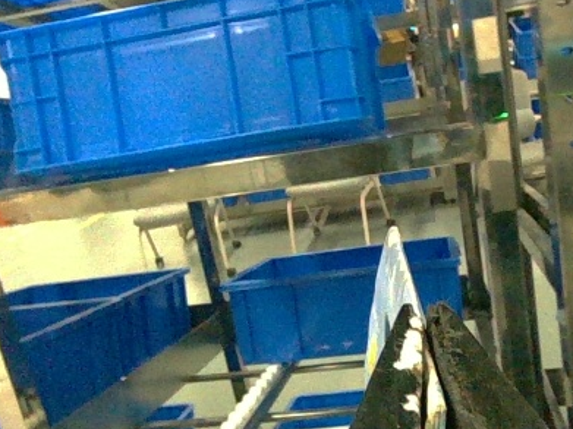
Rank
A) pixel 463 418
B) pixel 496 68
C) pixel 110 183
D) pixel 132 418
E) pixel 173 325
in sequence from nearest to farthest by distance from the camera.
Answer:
pixel 463 418
pixel 496 68
pixel 110 183
pixel 132 418
pixel 173 325

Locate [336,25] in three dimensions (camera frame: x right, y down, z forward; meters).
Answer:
(0.053, -0.198, 0.611)

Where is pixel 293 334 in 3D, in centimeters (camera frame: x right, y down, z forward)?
(1.8, 23.5, 117.9)

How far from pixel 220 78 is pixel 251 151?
0.09 metres

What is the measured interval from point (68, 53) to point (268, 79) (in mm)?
233

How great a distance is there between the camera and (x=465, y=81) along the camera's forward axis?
59.5 centimetres

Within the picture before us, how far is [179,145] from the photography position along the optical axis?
64.0 centimetres

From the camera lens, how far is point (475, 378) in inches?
2.96

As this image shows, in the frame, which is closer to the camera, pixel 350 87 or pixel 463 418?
pixel 463 418

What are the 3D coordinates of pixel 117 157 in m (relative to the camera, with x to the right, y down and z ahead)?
(-0.177, -0.062, 0.663)

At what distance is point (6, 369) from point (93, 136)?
0.34 metres

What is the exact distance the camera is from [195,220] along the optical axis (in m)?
1.46

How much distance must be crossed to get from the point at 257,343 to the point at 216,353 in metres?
0.29

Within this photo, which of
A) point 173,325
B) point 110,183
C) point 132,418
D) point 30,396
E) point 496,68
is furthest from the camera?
point 173,325

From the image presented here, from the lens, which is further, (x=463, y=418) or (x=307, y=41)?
(x=307, y=41)

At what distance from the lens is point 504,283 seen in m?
0.62

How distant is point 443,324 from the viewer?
0.09m

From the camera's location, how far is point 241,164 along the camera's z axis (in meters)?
0.64

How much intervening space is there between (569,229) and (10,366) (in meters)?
0.71

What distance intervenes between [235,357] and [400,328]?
1.52 m

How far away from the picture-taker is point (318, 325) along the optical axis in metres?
1.16

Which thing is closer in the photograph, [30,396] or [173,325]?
[30,396]

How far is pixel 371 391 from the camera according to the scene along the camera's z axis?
7.5cm
